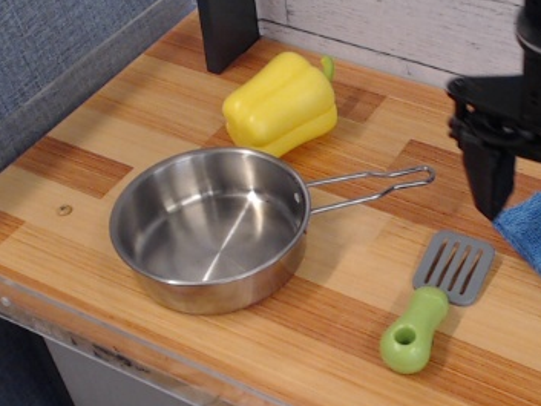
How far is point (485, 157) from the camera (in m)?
0.407
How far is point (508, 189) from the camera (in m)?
0.445
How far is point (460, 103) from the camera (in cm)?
40.7
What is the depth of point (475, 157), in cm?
41.0
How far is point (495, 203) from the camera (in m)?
0.433
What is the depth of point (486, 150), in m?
0.404
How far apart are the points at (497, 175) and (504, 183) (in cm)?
1.6
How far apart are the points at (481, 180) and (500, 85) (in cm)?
4.4
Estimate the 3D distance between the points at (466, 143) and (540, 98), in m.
0.046
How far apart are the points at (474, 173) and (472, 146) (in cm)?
1.7
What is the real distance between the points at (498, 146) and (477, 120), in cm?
1.6
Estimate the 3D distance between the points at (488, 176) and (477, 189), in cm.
1.2
